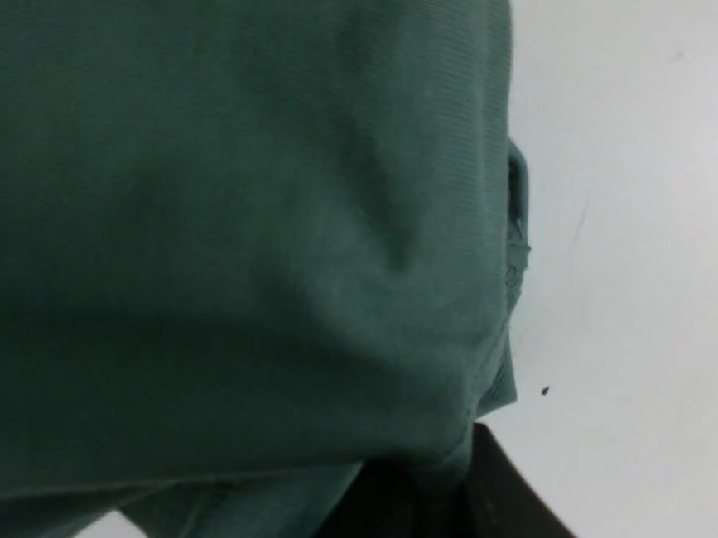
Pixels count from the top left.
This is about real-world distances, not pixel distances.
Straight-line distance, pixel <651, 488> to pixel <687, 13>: 10 cm.
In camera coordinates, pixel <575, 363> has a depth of 16 cm.
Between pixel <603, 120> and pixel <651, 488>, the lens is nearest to pixel <603, 120>.
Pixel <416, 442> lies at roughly 10 cm from the camera.
